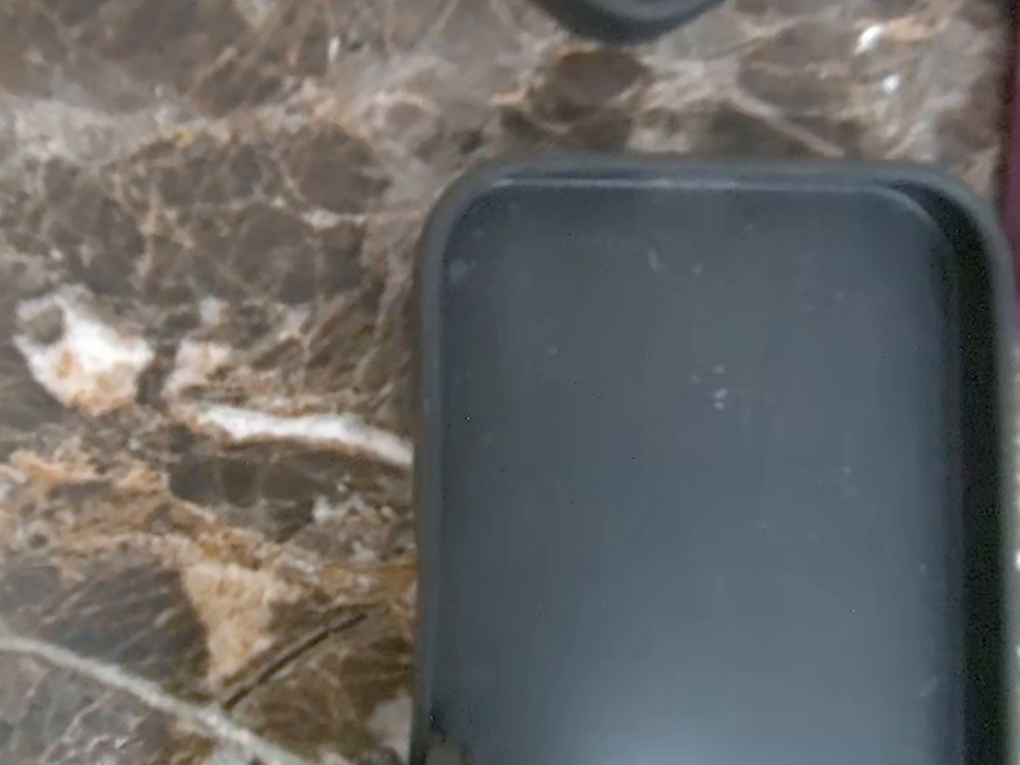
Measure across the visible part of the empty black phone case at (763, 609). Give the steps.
True size ≈ 7.8 cm
Opposite edges: (421, 609), (1008, 609)
Apparent size = 1008 - 421 = 587 px
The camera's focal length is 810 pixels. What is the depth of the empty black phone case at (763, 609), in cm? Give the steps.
Depth = focal length × true size / apparent size = 810 × 7.8 / 587 = 10.8 cm
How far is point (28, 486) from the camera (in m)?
0.103
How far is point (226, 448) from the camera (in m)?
0.105
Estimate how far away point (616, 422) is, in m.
0.104
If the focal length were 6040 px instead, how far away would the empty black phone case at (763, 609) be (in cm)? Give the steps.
Depth = focal length × true size / apparent size = 6040 × 7.8 / 587 = 80.3 cm
